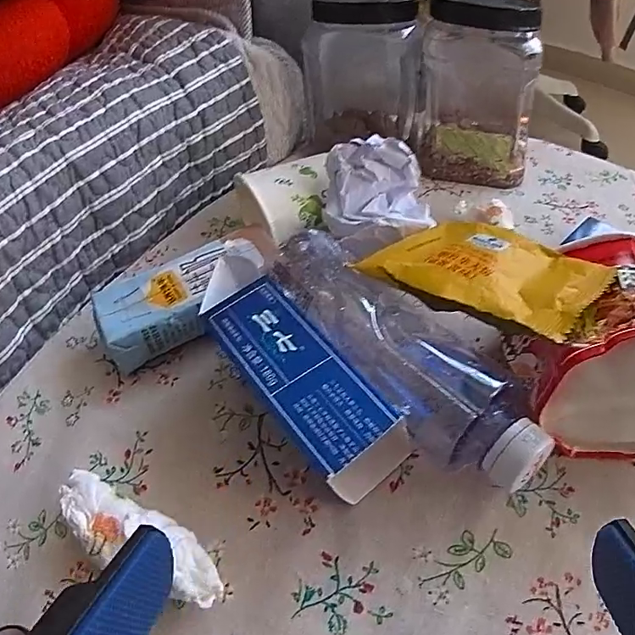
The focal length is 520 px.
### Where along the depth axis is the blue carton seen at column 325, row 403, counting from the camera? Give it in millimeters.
It's about 207 mm away.

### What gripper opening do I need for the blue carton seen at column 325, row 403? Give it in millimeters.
38 mm or so.

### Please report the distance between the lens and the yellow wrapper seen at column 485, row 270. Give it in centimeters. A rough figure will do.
Looks like 24 cm.

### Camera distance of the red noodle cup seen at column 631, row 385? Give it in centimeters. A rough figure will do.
It's roughly 21 cm from the lens.

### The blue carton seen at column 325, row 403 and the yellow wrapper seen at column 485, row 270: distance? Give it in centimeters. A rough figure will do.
My estimate is 10 cm.

